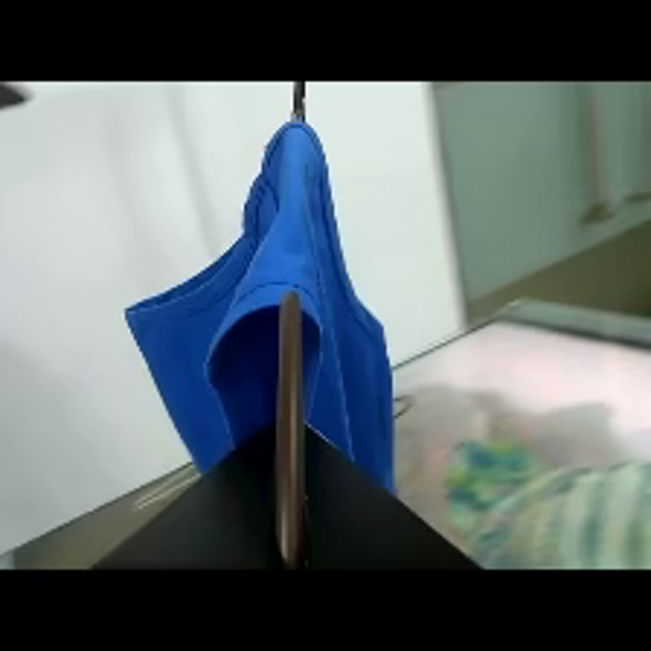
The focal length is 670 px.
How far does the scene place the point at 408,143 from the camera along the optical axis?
3.726 feet

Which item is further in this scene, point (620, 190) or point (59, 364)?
point (620, 190)

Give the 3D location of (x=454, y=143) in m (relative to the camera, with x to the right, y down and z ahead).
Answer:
(0.405, -0.507, 1.569)

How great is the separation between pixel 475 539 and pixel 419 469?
0.801 feet

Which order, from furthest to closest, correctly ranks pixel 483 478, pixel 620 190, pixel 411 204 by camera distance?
pixel 620 190, pixel 411 204, pixel 483 478

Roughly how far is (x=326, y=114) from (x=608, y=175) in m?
1.12

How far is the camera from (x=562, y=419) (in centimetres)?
92.5

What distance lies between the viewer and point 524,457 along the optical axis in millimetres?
854

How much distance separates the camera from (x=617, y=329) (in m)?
1.14

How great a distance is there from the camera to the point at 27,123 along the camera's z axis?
86.6 centimetres

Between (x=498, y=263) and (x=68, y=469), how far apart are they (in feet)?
3.97

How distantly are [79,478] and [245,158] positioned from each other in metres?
0.55

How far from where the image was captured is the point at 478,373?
3.759 ft

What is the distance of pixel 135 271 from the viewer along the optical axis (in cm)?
98.2

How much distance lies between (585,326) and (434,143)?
0.42m

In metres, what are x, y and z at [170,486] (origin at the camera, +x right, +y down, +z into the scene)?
(-0.178, 0.203, 1.063)

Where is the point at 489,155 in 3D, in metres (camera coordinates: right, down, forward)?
(0.503, -0.495, 1.622)

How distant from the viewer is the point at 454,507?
0.81 metres

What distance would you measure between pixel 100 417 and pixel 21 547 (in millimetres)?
230

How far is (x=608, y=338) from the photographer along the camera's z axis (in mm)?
1131

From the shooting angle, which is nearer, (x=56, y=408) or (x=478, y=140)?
(x=56, y=408)

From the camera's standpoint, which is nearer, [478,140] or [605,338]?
[605,338]

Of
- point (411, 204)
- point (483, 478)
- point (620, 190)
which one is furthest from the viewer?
point (620, 190)
